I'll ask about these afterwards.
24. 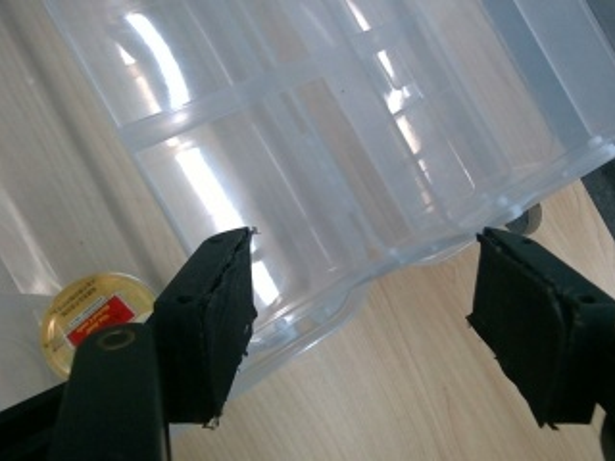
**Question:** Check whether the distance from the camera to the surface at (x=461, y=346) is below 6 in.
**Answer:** no

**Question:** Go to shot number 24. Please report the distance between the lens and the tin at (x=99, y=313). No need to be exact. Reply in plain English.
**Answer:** By my estimate, the tin at (x=99, y=313) is 10 in from the camera.

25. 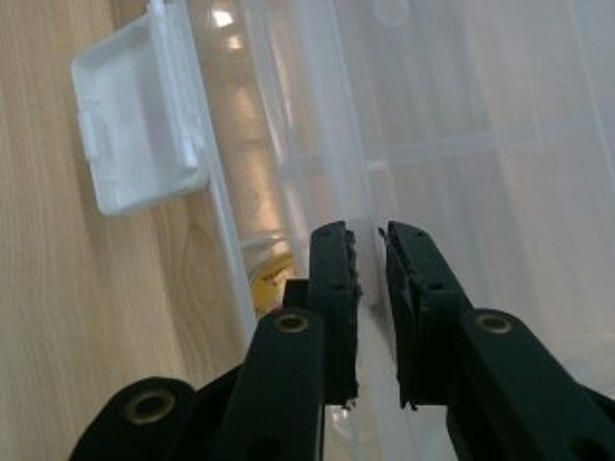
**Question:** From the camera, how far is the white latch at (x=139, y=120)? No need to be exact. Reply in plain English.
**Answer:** The white latch at (x=139, y=120) has a depth from the camera of 7 in.

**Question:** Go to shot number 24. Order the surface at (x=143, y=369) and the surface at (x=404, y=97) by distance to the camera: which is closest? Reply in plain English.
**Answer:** Of the surface at (x=143, y=369) and the surface at (x=404, y=97), the one in front from the camera's view is the surface at (x=143, y=369).

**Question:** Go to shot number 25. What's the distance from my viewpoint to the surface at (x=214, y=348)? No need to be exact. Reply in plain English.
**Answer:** Along the camera's viewing axis, the surface at (x=214, y=348) is 9 in out.

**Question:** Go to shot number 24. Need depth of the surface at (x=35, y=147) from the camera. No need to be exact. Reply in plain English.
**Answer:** The camera sees the surface at (x=35, y=147) at a depth of 11 in.

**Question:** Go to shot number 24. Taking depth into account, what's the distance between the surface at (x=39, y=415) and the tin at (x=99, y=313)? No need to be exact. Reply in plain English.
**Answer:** Taking depth into account, the surface at (x=39, y=415) and the tin at (x=99, y=313) are 8 in apart.

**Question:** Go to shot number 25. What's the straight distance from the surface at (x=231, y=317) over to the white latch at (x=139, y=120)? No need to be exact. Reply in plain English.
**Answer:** The 3D distance between the surface at (x=231, y=317) and the white latch at (x=139, y=120) comes to 5 in.

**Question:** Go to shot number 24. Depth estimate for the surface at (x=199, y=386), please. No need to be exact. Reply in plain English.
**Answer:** The camera sees the surface at (x=199, y=386) at a depth of 3 in.

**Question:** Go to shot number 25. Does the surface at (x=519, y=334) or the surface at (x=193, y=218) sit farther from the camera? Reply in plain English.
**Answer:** Between the surface at (x=519, y=334) and the surface at (x=193, y=218), the object deeper in the scene is the surface at (x=193, y=218).

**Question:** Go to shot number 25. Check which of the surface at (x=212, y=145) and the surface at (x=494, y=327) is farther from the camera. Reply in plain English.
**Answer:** Comparing how far the surface at (x=212, y=145) and the surface at (x=494, y=327) are from the camera, the farther is the surface at (x=212, y=145).

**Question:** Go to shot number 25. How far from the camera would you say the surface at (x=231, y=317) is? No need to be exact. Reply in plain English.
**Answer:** Looking through the camera, the surface at (x=231, y=317) is about 9 in away.

